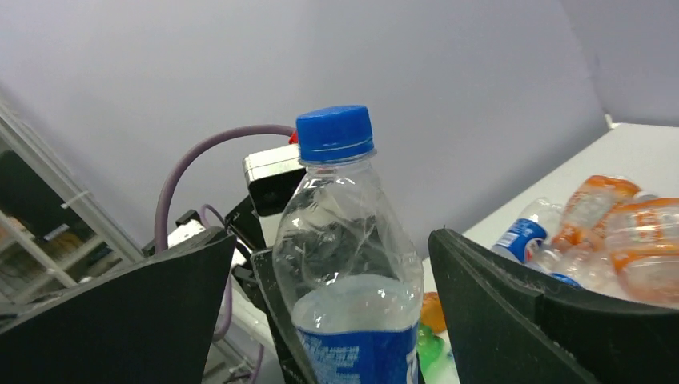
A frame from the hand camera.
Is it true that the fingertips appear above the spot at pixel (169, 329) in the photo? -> Yes.
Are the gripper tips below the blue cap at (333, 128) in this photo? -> Yes.
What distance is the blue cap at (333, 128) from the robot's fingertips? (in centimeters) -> The gap is 4.7 cm.
